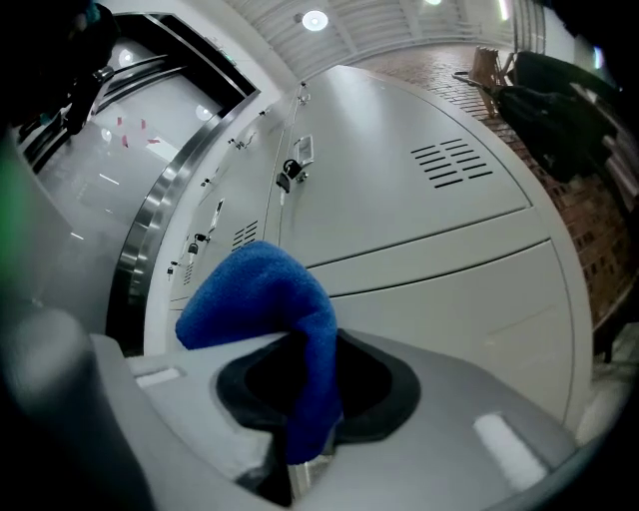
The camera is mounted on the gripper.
What distance is the spot at (273, 252) from the camera at? A rough figure will do. Write numbers in words.

Ten centimetres

What distance is the spot at (249, 273) from the camera at? A rough figure will do. Write numbers in words.

Nine centimetres

What distance is the spot at (371, 169) from the camera at? A rough figure will do. Write numbers in words.

Fifteen centimetres

